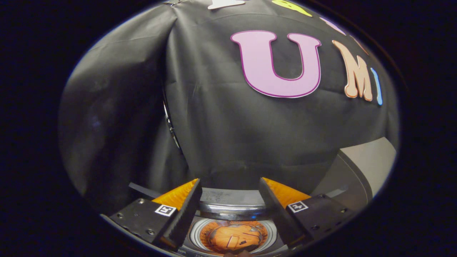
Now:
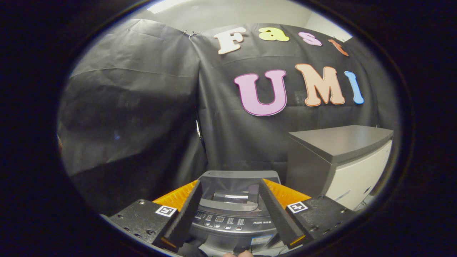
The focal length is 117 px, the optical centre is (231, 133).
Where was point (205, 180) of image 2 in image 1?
hidden
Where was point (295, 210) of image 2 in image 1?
on the gripper
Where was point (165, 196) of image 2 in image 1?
on the gripper
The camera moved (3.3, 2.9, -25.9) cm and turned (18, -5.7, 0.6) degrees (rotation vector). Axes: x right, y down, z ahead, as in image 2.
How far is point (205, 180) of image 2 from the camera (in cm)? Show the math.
In image 1: hidden, so can't triangulate
Depth ≈ 48.8 cm
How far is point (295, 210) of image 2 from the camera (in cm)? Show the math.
In image 1: it moves with the camera, so can't triangulate
Depth ≈ 5.9 cm
